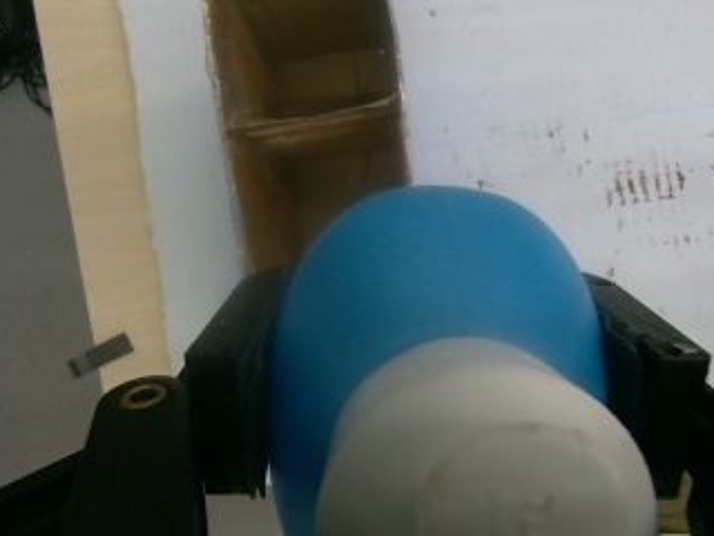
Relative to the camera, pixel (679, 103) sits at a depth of 42.0 cm.
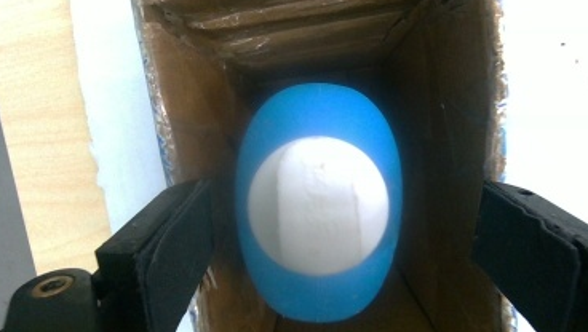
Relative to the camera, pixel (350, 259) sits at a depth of 7.7 cm.
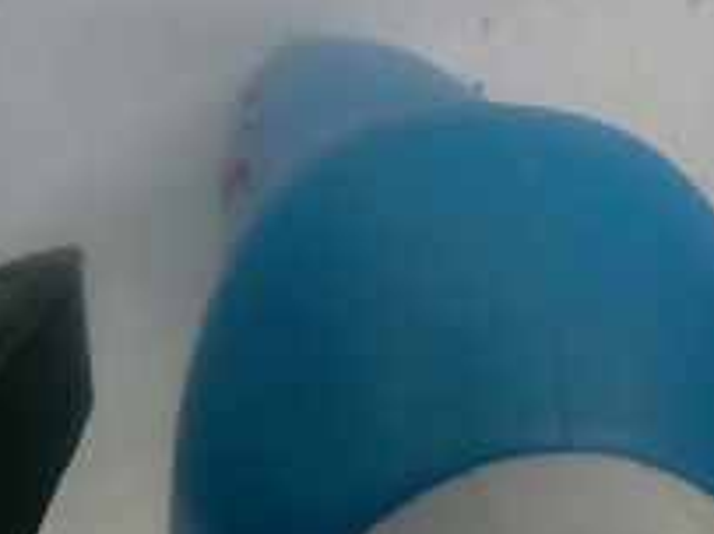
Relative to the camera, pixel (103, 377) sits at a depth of 22.7 cm.
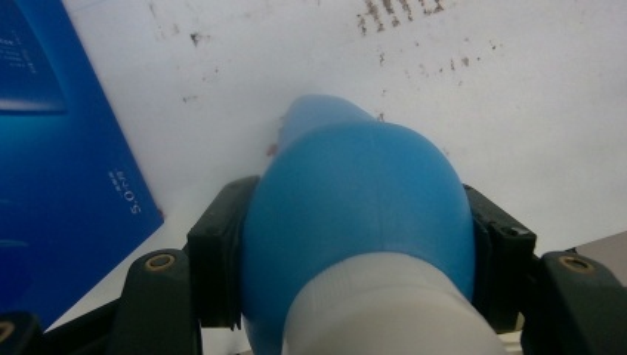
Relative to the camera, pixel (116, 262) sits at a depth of 18.8 cm.
